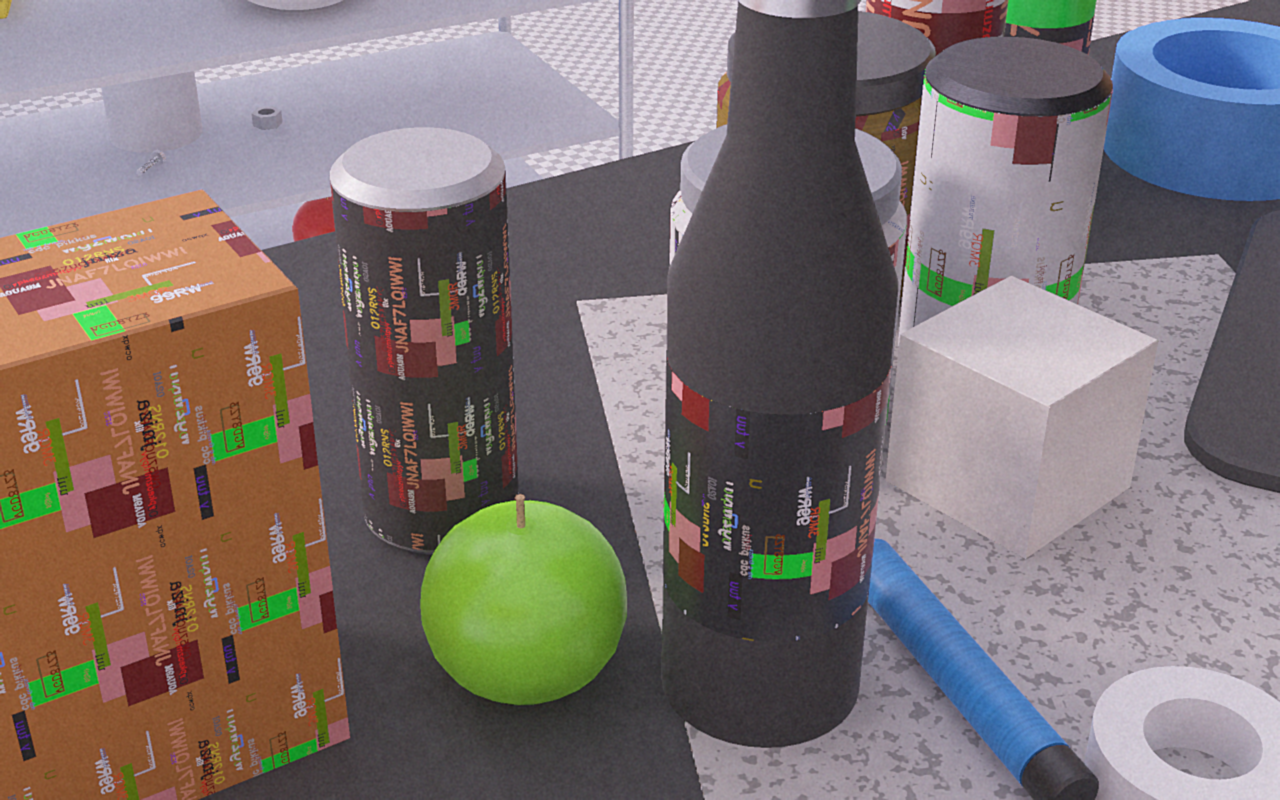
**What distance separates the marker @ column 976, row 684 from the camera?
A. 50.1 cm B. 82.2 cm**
A

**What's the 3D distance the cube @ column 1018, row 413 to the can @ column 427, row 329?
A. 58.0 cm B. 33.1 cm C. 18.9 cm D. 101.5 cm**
C

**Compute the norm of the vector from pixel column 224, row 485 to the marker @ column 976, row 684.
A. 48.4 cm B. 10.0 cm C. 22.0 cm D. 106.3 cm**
C

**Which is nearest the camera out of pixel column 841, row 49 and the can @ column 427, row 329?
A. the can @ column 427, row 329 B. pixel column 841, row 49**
B

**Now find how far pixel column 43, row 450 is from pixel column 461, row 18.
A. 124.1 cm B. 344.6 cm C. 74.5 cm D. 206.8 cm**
A

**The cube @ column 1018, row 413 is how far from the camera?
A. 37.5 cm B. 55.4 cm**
B

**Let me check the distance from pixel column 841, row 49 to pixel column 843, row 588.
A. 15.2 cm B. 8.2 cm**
A

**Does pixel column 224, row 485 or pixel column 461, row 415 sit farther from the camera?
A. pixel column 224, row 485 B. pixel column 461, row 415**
B

